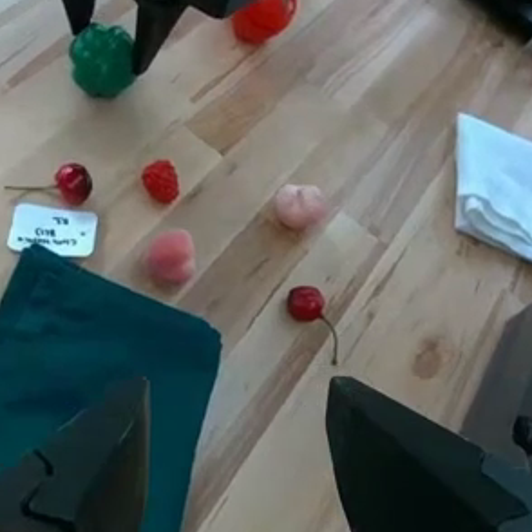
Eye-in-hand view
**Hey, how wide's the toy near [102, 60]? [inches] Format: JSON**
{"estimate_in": 1.5}

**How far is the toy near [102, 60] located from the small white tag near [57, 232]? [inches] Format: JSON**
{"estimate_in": 4.7}

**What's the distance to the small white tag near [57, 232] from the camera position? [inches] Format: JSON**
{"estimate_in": 14.0}

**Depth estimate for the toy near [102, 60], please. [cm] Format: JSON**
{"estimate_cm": 37.8}

